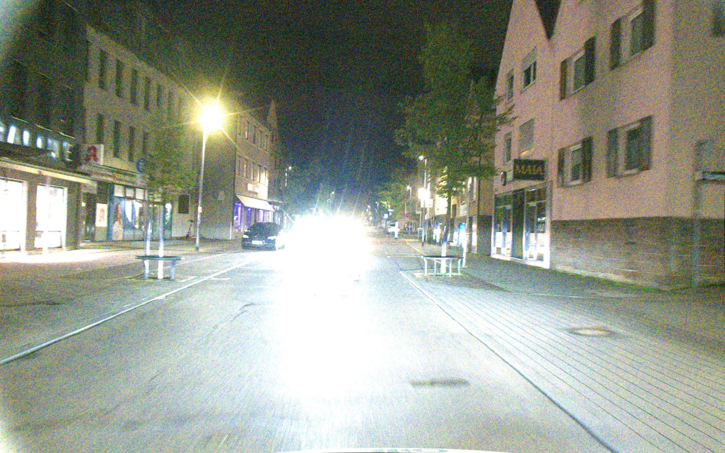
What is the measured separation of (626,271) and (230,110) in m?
33.7

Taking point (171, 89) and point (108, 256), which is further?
point (171, 89)

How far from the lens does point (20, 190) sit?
2516cm

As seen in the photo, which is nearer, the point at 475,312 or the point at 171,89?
the point at 475,312

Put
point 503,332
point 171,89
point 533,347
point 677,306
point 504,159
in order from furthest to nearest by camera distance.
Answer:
point 171,89, point 504,159, point 677,306, point 503,332, point 533,347

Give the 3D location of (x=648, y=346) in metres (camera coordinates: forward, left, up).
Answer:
(7.77, -3.56, -1.51)

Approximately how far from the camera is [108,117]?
30461mm

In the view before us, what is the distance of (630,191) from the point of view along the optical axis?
15.9 metres

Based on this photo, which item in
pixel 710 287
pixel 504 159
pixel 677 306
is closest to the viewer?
pixel 677 306

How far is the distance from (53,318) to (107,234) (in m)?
23.4

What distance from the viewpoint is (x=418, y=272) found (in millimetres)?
20254

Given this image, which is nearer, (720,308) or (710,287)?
(720,308)

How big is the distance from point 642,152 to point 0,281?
51.4ft

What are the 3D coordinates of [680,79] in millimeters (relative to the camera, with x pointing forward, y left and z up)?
(13933, -7128, 3112)

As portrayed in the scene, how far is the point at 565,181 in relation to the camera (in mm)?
20542

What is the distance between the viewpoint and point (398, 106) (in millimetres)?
17515

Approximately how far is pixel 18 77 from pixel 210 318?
51.4 feet

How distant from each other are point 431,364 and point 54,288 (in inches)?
378

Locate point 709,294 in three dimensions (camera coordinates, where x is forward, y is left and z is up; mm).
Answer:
(12835, -7174, -1431)

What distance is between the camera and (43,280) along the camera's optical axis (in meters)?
14.6

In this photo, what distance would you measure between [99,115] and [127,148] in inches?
129

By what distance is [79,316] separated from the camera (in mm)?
9569

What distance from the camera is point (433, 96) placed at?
61.0ft
